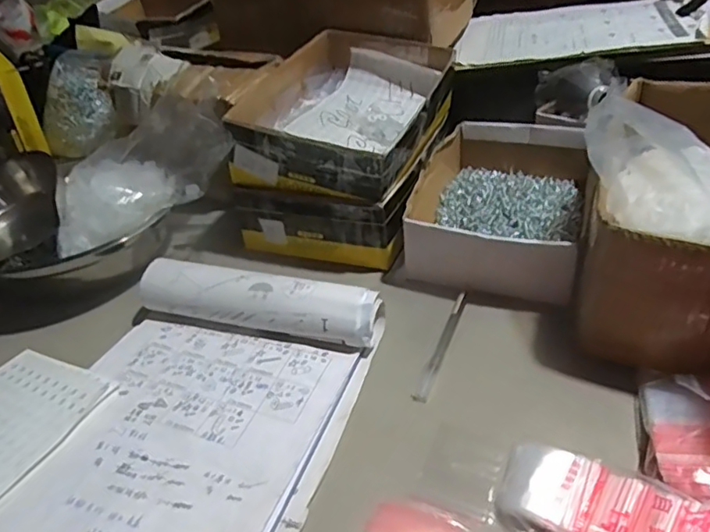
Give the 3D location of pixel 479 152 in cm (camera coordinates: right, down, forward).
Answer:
(15.6, -14.3, 70.5)

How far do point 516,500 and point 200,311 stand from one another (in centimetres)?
30.0

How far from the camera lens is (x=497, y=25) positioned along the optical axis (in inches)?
33.72

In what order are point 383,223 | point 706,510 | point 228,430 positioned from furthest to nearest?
1. point 383,223
2. point 228,430
3. point 706,510

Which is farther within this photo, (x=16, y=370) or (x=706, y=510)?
(x=16, y=370)

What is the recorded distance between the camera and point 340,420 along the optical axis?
1.361 feet

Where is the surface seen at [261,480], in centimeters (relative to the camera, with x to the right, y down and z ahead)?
(-6.3, 14.5, 37.8)

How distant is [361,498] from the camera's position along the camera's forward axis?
366mm

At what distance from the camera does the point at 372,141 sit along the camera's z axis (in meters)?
0.615

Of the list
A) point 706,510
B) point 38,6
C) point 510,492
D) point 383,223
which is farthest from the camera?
point 38,6

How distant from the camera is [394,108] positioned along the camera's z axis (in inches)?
26.77

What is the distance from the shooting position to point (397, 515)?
34.1cm

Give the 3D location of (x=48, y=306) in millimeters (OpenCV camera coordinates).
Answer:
(-306, 41, 560)

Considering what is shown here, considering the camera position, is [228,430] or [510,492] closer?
[510,492]

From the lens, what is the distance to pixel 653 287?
0.390m

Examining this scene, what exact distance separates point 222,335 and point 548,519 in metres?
0.297

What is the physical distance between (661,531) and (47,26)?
125.4cm

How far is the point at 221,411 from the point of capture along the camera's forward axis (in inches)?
16.93

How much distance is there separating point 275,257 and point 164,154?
0.183 m

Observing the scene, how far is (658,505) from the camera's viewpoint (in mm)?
319

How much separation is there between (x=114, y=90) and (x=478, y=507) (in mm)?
620

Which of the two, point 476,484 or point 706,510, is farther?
point 476,484

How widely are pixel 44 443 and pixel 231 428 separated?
0.141 m
